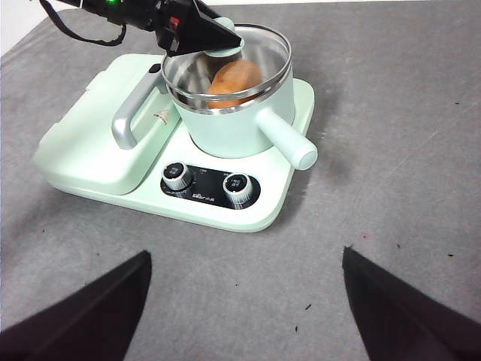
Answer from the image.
The steamer closer than 40 cm to the fingertips? yes
How far must the arm move sideways so the gripper is aligned with the orange-brown potato? 1.5 cm to the left, more or less.
Forward gap along the approach axis between gripper tips and the orange-brown potato? Estimated 31.9 cm.
The orange-brown potato: how far above or below the gripper axis, as the wrist camera sees it? You need 3.8 cm up.
